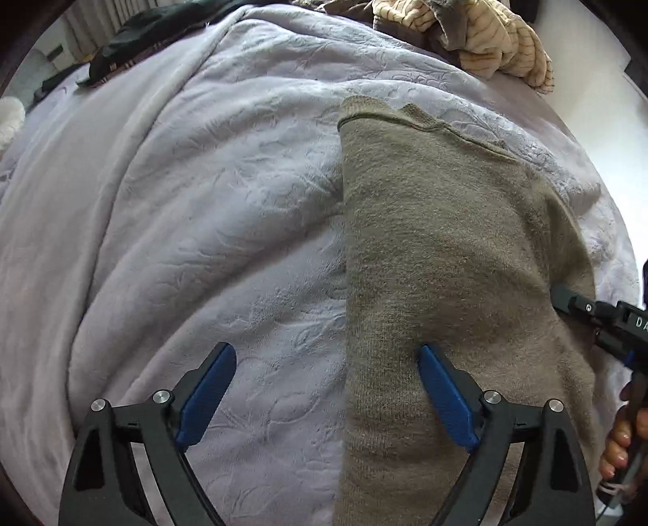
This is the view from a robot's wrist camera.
> Let me know whether the knit garment at pixel (438, 259) is farther from the camera than 0.06 meters.
Yes
> How far from the camera would you say the surface at (335, 304) is?
0.148 meters
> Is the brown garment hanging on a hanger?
No, it is lying on the bed.
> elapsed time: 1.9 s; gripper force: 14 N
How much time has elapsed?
The elapsed time is 1.9 s.
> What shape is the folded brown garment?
Roughly a long rectangle
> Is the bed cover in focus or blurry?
Focused
> what is distance of the surface at (410, 187) to the camera
0.129 meters
